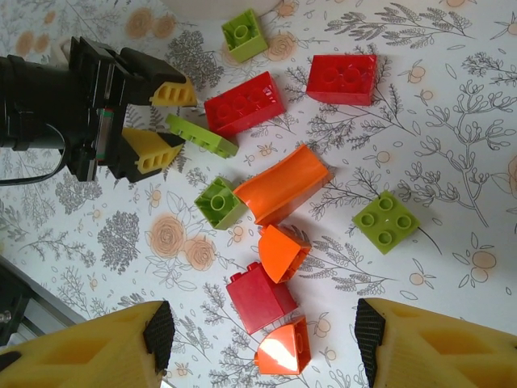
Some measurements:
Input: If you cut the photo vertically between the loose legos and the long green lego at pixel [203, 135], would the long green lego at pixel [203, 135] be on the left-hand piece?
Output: yes
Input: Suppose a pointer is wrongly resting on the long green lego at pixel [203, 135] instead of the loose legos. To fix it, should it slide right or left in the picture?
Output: right
